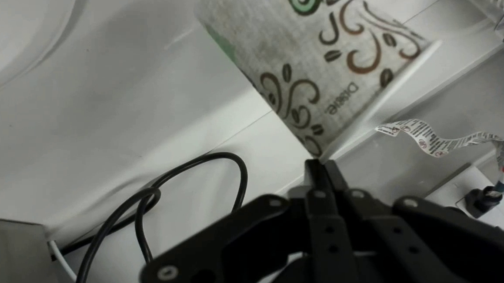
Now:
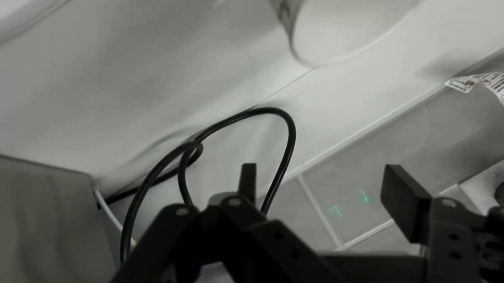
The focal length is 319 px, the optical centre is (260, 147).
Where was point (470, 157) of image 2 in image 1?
[401, 193]
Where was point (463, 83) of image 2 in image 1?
[391, 128]
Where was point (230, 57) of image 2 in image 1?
[182, 111]
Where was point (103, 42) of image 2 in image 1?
[59, 105]
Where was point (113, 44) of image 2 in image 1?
[68, 106]
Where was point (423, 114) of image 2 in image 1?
[361, 156]
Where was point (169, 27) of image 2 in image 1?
[122, 90]
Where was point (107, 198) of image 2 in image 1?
[62, 248]
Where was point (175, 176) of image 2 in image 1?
[132, 223]
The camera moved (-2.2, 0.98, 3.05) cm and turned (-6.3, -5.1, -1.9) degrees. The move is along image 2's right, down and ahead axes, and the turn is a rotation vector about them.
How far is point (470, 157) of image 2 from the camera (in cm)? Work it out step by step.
Same point in image 1: (401, 193)
Lens distortion: small
With the camera's turn undone = (401, 193) rotated by (6.3, 5.1, 1.9) degrees = (434, 164)
Shift in x = 434 - 470 = -36 px
Pixels from centre = 434 - 260 = 174 px
Depth = (focal length · move right - pixels from centre · move ahead) / shift = (319 · (-2.2) - 174 · 3.05) / (-36) = (-701.8 - 530.7) / (-36) = -1232.5 / (-36) = 34.2 cm
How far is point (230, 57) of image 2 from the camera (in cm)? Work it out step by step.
Same point in image 1: (182, 111)
Lens distortion: small
With the camera's turn undone = (182, 111) rotated by (6.3, 5.1, 1.9) degrees = (212, 74)
Shift in x = 212 - 230 = -18 px
Pixels from centre = 212 - 260 = -48 px
Depth = (focal length · move right - pixels from centre · move ahead) / shift = (319 · (-2.2) - (-48) · 3.05) / (-18) = (-701.8 - (-146.4)) / (-18) = -555.4 / (-18) = 30.9 cm
